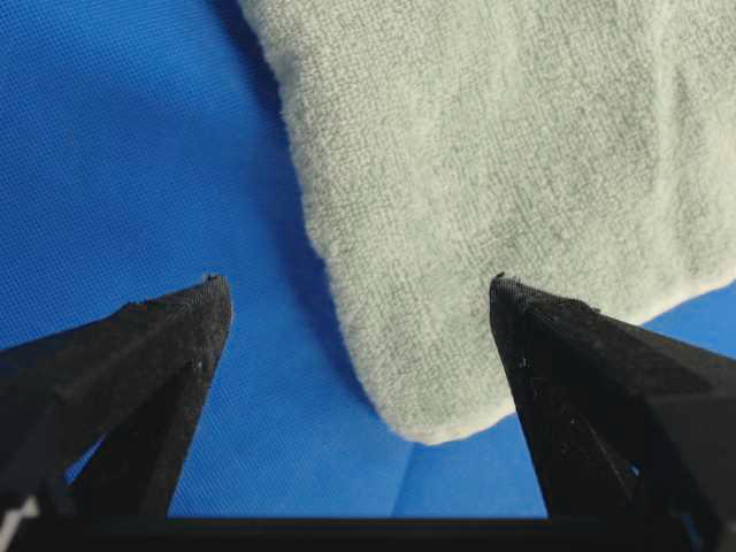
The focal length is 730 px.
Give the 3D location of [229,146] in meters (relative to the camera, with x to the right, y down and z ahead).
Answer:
(-0.043, -0.043, 0.252)

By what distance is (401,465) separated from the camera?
0.275 meters

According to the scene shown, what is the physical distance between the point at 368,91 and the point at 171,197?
0.076 meters

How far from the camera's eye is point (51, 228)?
9.63 inches

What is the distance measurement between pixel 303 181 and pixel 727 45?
16.9cm

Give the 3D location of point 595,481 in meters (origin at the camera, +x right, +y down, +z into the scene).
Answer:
(0.041, 0.036, 0.125)

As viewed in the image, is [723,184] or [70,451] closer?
[70,451]

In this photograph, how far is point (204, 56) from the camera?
9.77 inches

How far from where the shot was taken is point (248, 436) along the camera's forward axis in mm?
264

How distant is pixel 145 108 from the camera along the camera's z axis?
24.6cm

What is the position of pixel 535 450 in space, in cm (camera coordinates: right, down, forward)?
(3.4, 3.3, 13.6)

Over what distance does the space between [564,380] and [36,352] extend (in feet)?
0.272

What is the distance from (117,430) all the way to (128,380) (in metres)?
0.028

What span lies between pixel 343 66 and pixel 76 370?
161mm

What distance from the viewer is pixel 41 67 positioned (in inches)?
9.39

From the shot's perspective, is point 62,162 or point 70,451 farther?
point 62,162

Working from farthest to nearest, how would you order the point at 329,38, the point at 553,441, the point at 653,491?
1. the point at 329,38
2. the point at 553,441
3. the point at 653,491

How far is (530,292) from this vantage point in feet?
0.483

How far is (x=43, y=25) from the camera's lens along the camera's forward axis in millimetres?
237

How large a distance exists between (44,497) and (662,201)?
0.235 m

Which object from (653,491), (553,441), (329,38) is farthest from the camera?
(329,38)

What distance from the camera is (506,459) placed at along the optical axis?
28.3 centimetres

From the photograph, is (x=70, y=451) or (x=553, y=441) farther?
(x=553, y=441)
